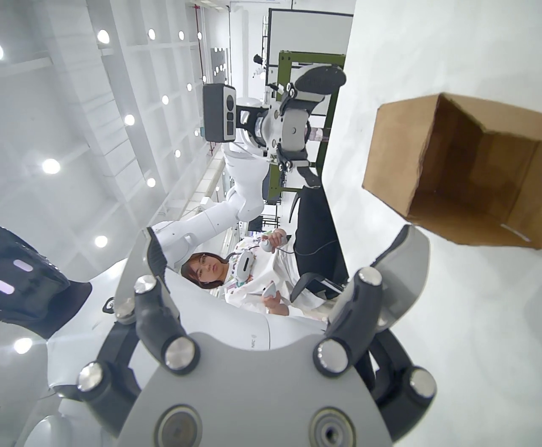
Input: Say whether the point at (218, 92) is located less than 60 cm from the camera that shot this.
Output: Yes.
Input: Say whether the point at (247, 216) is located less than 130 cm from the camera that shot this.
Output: Yes.
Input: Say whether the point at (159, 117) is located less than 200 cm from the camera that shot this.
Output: No.
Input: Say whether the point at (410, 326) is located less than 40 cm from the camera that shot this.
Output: Yes.
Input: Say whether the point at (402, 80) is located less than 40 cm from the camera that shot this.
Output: Yes.
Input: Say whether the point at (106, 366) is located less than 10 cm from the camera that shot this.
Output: Yes.
